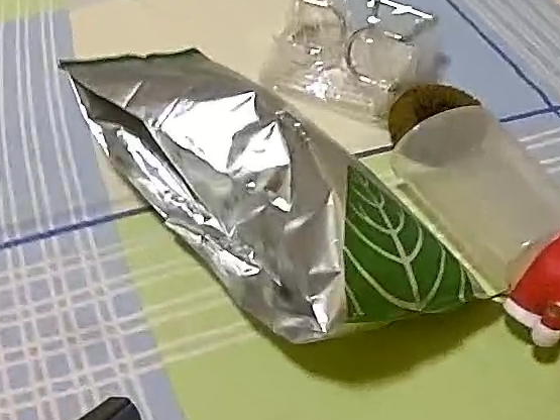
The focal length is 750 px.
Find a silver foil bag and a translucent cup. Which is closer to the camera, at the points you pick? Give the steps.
Silver foil bag: pixel (219, 183), depth ≈ 27.0 cm
Translucent cup: pixel (491, 193), depth ≈ 32.5 cm
Depths: 27.0 < 32.5
Closer: silver foil bag
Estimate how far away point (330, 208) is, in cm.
25.0
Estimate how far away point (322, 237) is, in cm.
24.5
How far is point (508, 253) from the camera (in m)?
0.300
